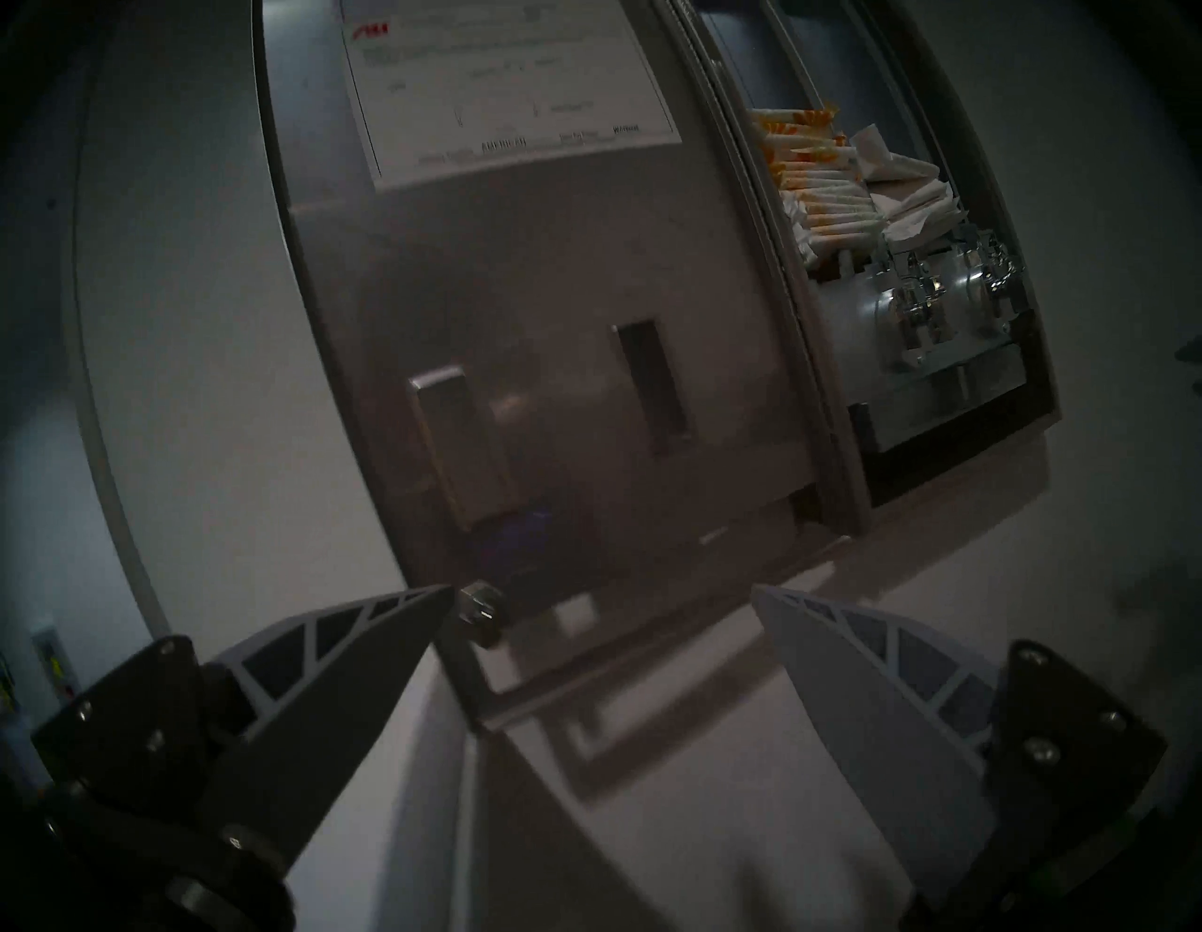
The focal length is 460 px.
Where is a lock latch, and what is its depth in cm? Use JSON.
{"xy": [481, 612], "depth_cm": 25.7}
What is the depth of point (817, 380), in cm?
32.1
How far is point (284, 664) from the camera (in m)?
0.070
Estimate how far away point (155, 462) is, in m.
0.464
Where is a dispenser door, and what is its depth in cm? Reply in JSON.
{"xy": [551, 259], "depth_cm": 27.1}
